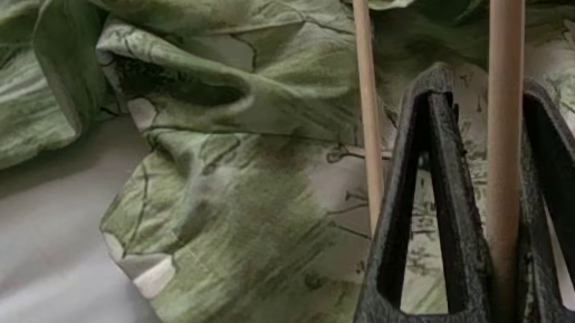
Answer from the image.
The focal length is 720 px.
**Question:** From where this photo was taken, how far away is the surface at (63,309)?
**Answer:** Approximately 32.6 cm.

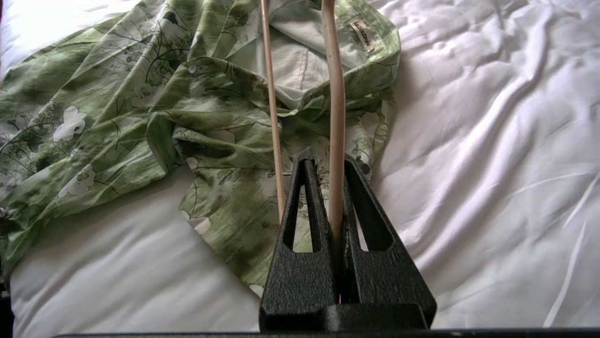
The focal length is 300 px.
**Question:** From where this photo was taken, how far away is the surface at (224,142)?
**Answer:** Approximately 30.3 cm.

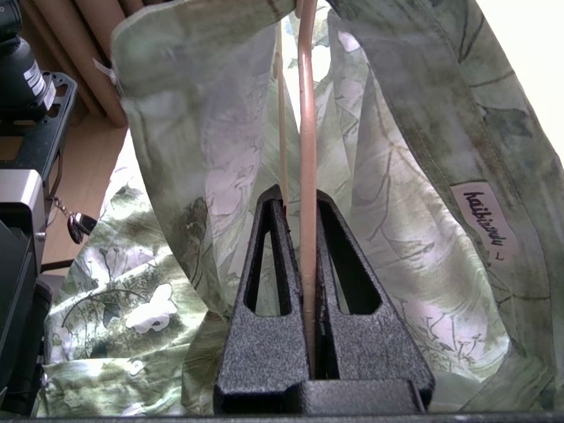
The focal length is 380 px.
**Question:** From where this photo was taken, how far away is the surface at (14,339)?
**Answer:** Approximately 40.2 cm.

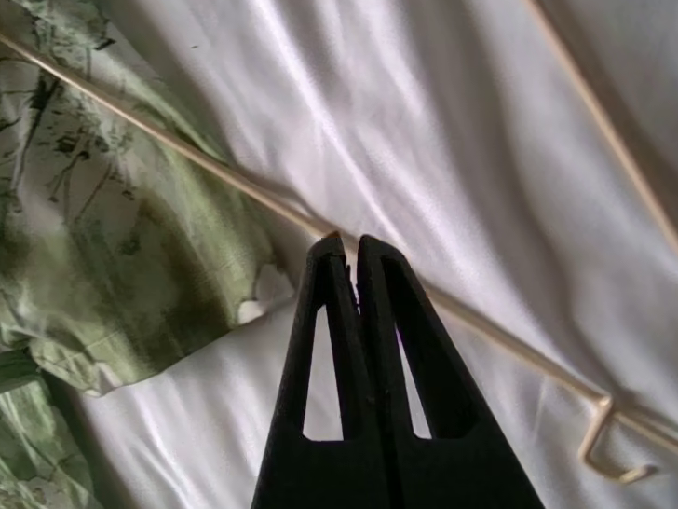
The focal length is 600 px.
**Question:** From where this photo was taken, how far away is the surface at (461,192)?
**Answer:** Approximately 19.4 cm.

